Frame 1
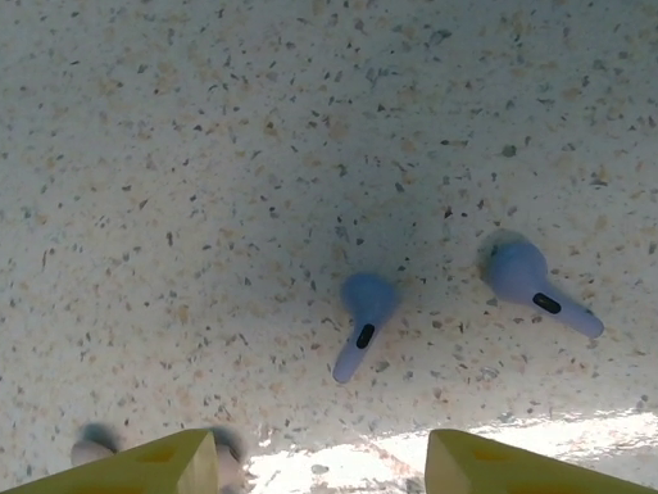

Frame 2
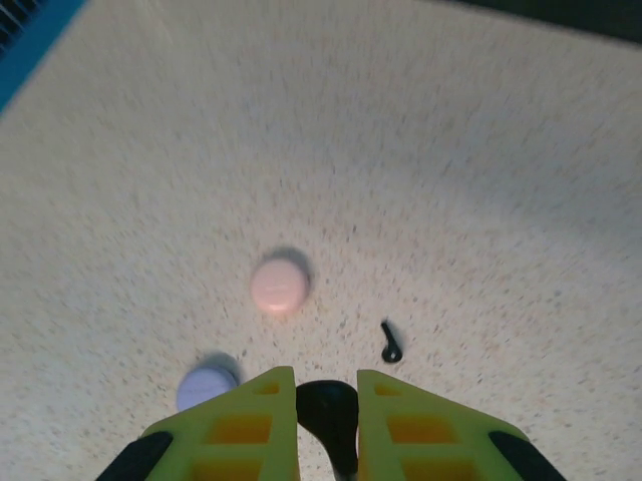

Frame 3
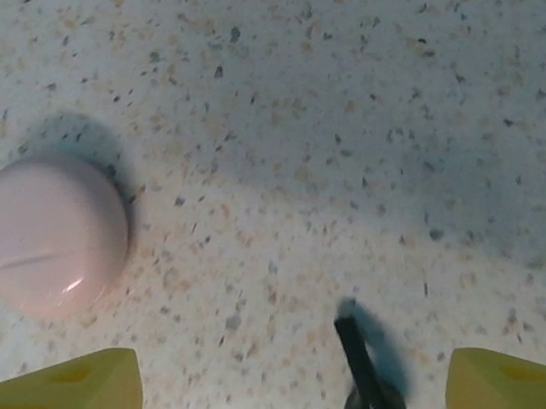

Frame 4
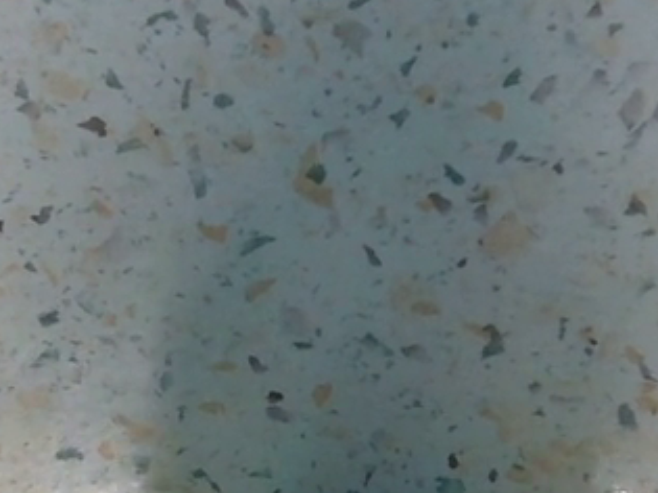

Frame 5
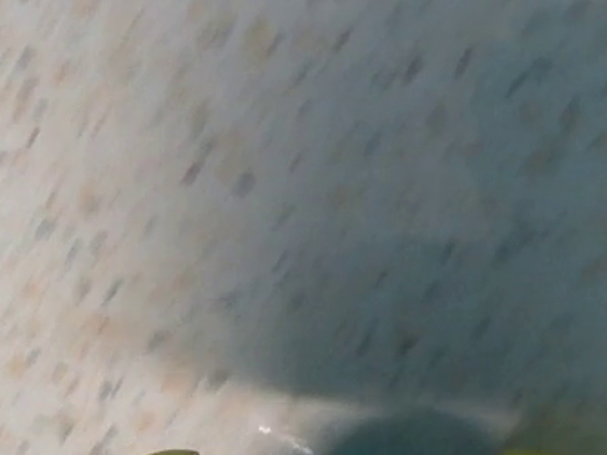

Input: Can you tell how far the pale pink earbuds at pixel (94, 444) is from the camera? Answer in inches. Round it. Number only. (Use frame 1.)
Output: 6
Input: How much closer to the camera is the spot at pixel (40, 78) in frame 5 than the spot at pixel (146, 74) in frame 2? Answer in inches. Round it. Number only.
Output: 13
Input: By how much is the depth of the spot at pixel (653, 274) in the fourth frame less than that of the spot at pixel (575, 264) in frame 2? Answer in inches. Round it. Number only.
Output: 9
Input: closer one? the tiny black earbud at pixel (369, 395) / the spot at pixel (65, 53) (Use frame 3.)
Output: tiny black earbud at pixel (369, 395)
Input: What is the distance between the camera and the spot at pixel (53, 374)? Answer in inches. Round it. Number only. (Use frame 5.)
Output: 5
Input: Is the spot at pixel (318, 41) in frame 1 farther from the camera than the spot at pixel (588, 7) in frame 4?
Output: yes
